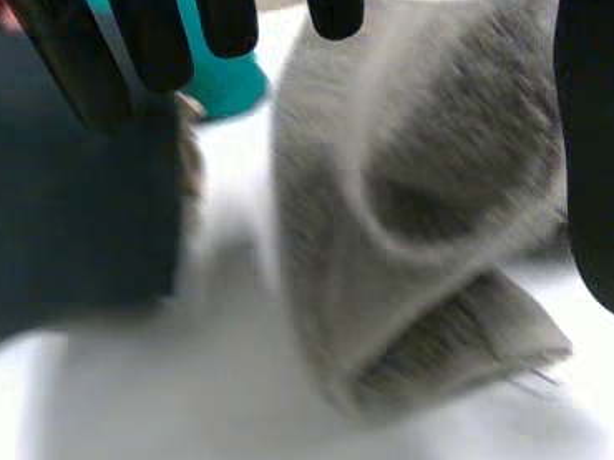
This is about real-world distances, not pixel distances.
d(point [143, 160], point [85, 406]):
6 centimetres
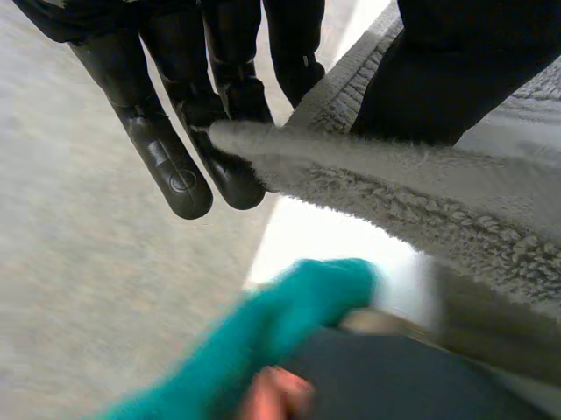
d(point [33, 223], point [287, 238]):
35 centimetres
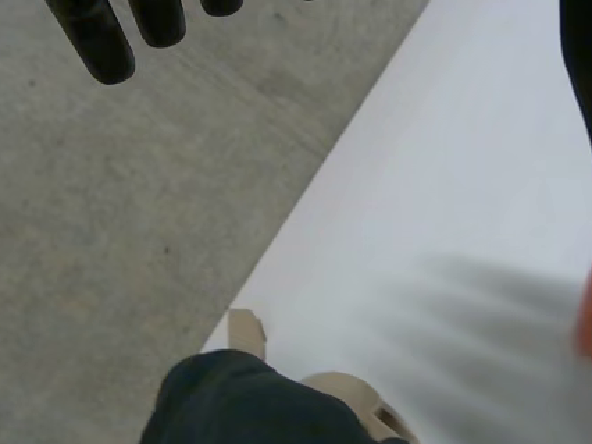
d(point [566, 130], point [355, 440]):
22 centimetres
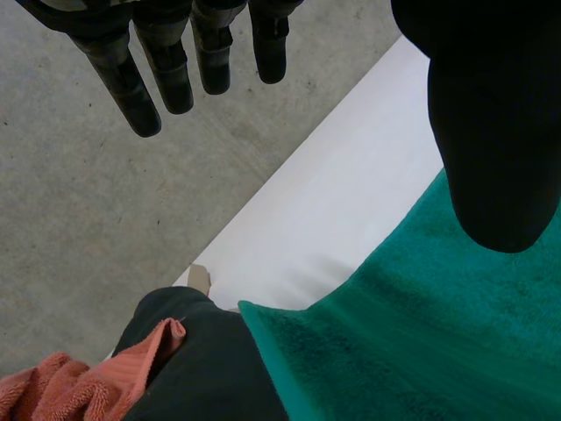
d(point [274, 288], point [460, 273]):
20 centimetres
